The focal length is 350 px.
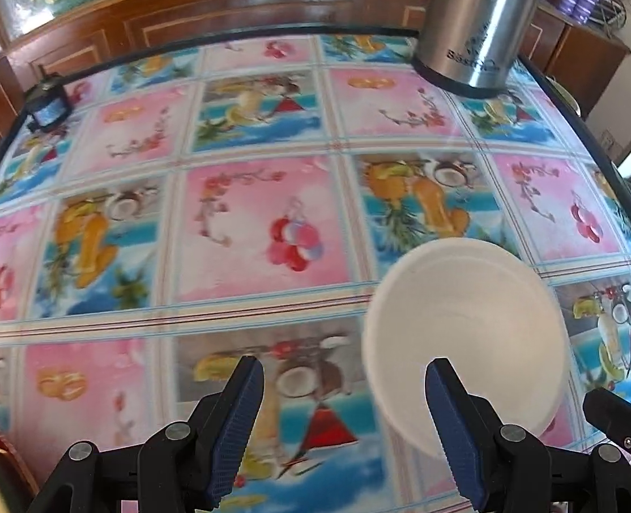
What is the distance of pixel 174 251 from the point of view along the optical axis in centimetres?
24.2

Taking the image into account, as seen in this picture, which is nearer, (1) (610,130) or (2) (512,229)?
(2) (512,229)

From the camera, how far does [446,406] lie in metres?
0.087

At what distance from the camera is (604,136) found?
42.49 inches

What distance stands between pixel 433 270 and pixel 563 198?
208mm

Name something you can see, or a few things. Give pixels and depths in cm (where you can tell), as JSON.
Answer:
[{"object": "small dark jar", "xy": [47, 104]}, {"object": "white bowl", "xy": [467, 331], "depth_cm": 20.4}]

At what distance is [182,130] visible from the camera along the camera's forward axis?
311 millimetres

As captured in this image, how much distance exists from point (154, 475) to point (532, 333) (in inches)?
8.07

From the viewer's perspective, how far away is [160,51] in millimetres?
393

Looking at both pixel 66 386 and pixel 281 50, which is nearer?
pixel 66 386

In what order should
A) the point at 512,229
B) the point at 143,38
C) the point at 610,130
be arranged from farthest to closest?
1. the point at 610,130
2. the point at 143,38
3. the point at 512,229

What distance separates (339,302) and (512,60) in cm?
34.4

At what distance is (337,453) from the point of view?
0.582ft

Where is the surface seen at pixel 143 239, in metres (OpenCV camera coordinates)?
(-0.134, -0.015, 0.248)

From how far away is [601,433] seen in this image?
0.170 meters

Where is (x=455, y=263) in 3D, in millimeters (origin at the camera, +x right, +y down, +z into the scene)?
(82, 3, 195)

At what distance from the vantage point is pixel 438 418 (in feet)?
0.304

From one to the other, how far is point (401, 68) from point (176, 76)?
27.2 cm
